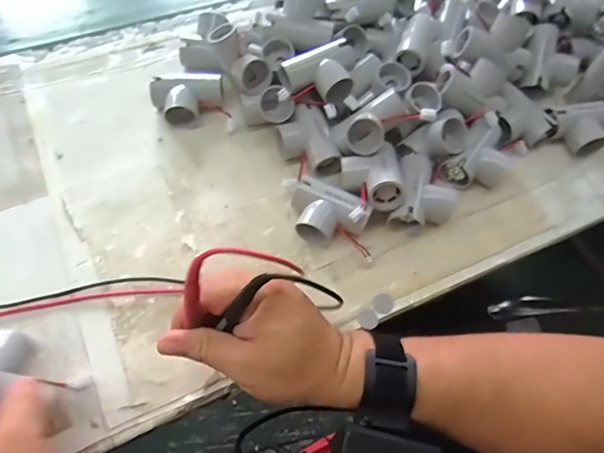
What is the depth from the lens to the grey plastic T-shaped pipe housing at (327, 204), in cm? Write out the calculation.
Opposite edges: (292, 198), (363, 229)
Actual size across the line of sight: about 7.4 cm
Size in the image = sqrt((363 - 292)^2 + (229 - 198)^2) = 77 px
Focal length: about 440 px
Depth = focal length * actual size / size in the image = 440 * 7.4 / 77 = 42.3 cm
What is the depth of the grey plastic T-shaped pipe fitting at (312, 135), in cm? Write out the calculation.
Opposite edges: (316, 106), (317, 174)
Actual size across the line of sight: about 7.0 cm
Size in the image = sqrt((317 - 316)^2 + (174 - 106)^2) = 68 px
Depth = focal length * actual size / size in the image = 440 * 7.0 / 68 = 45.3 cm
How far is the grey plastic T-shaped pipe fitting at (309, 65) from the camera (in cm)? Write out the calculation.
Opposite edges: (280, 81), (350, 45)
Actual size across the line of sight: about 7.8 cm
Size in the image = sqrt((350 - 280)^2 + (81 - 45)^2) = 79 px
Depth = focal length * actual size / size in the image = 440 * 7.8 / 79 = 43.4 cm
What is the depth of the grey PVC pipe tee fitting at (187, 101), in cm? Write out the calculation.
Opposite edges: (150, 98), (223, 98)
Actual size across the line of sight: about 7.6 cm
Size in the image = 223 - 150 = 73 px
Depth = focal length * actual size / size in the image = 440 * 7.6 / 73 = 45.8 cm
